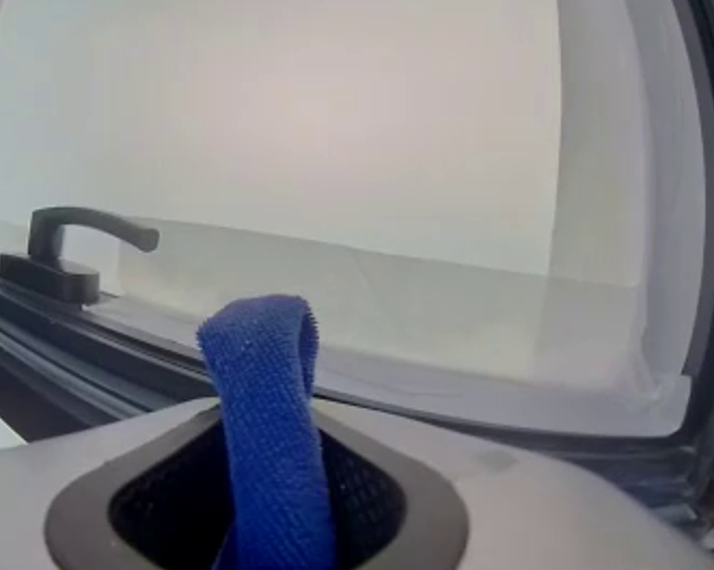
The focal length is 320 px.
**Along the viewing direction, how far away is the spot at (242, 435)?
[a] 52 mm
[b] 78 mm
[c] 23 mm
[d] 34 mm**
b

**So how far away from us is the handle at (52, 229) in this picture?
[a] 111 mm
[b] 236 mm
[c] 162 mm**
c

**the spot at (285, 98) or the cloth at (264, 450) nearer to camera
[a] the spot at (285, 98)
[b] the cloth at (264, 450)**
b

